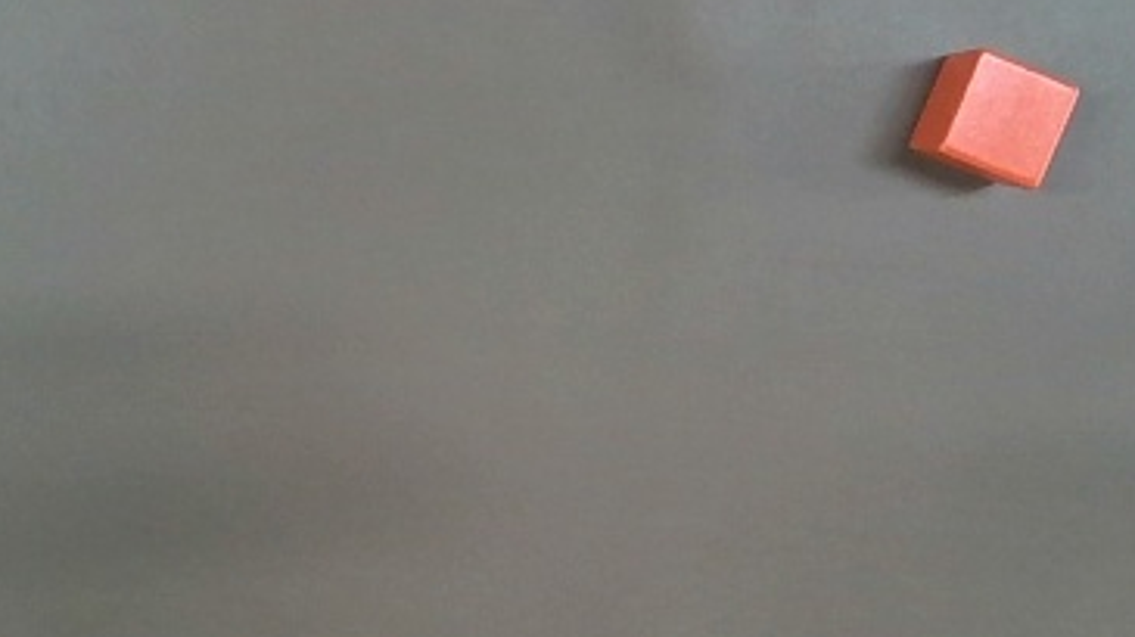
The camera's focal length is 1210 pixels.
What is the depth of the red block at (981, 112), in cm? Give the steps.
True size ≈ 6.2 cm
Opposite edges: (930, 91), (1060, 144)
Size in pixels = √((1060 − 930)² + (144 − 91)²) = 140 px
Distance from the camera = focal length × true size / size in pixels = 1210 × 6.2 / 140 = 53.6 cm
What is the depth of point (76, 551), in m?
0.608
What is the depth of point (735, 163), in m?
0.588
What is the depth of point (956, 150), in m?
0.543
